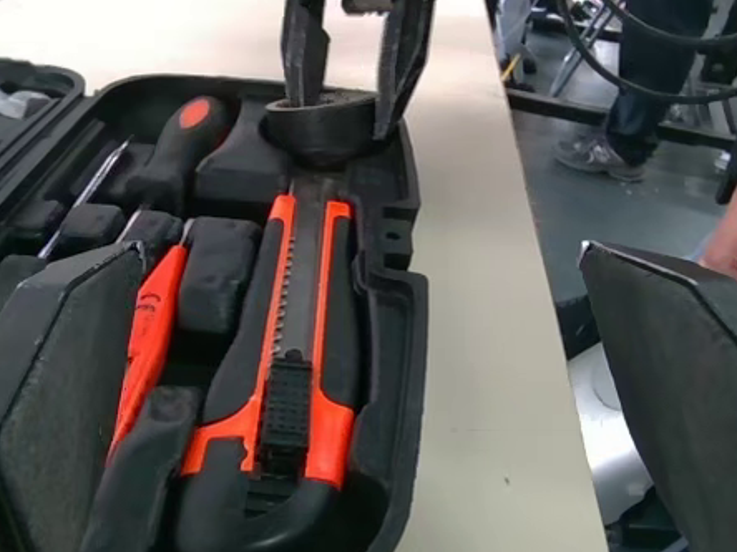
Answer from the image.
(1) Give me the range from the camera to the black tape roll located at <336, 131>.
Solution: 26.0cm.
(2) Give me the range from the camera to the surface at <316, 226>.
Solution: 22.4cm.
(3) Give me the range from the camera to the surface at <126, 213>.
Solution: 23.4cm.
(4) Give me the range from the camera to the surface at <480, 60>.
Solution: 44.1cm.
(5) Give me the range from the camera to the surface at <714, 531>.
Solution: 7.5cm.
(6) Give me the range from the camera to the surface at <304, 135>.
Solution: 26.1cm.
